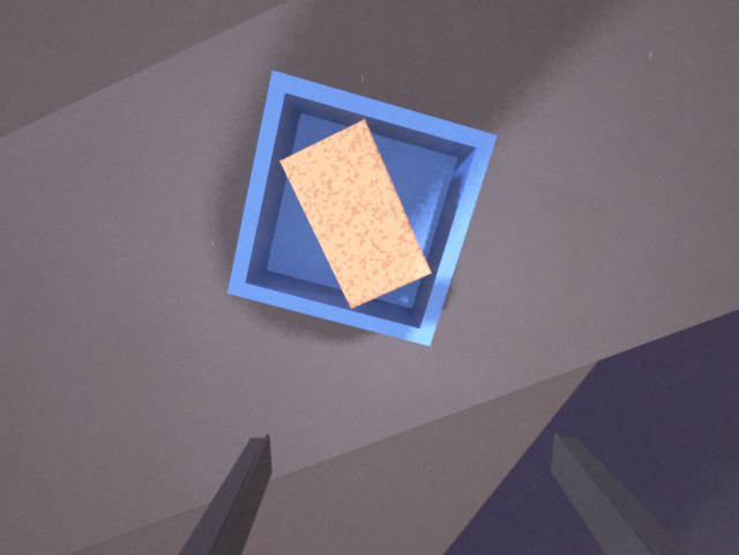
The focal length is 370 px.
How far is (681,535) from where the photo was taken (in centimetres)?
42.9

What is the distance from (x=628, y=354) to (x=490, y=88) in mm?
620

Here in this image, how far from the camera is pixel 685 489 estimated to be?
1.480 ft

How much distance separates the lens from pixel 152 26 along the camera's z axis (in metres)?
0.197

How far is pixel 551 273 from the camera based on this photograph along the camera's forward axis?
0.220 m

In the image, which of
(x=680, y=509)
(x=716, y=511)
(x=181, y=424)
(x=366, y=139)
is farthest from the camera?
(x=680, y=509)

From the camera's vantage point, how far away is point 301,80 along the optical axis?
0.163 m

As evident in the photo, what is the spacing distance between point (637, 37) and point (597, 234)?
104 mm

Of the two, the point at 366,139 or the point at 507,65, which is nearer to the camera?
the point at 366,139

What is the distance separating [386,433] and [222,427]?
10.7cm

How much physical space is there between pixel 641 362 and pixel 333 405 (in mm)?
595

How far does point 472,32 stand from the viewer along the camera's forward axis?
19.6 centimetres

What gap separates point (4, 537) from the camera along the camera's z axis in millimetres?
258

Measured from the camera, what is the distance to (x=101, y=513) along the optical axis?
25.4cm

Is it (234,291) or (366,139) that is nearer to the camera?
(366,139)

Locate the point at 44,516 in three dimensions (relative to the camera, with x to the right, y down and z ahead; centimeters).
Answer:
(-22.5, 16.5, 25.5)

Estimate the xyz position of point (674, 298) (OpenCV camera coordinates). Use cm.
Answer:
(18.5, 1.3, 22.3)

